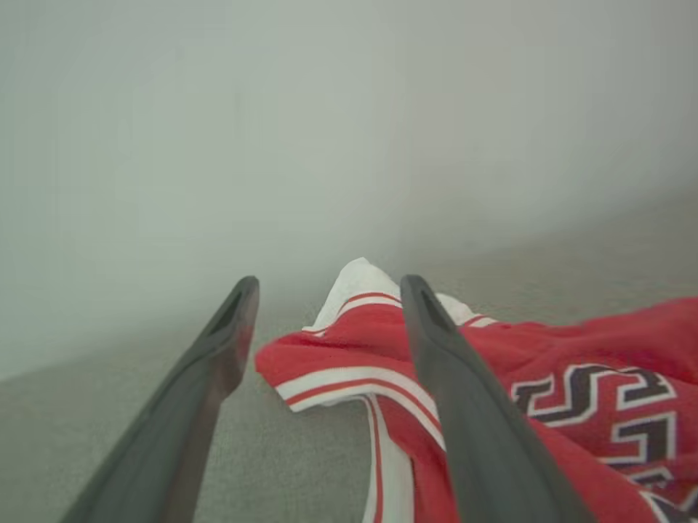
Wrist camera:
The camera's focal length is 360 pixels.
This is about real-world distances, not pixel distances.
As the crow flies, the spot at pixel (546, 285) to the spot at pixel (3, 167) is 48.1 cm.
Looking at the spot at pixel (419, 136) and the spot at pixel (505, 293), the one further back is the spot at pixel (419, 136).
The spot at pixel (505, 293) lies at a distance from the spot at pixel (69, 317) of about 46.2 cm.
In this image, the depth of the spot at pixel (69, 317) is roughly 38.3 cm.
